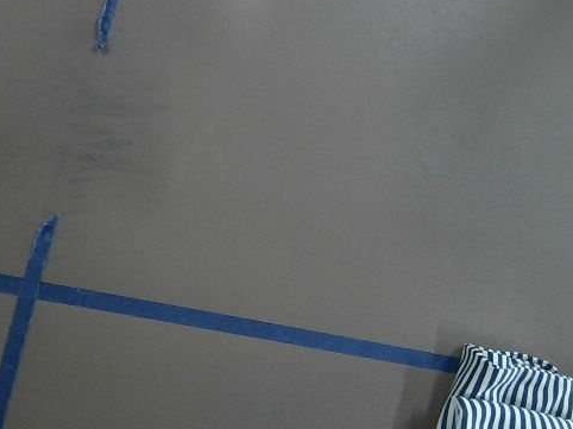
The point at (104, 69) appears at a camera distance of 33 centimetres.
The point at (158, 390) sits 31 centimetres from the camera.
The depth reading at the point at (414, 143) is 37 centimetres.
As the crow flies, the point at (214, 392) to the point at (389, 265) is 13 centimetres.
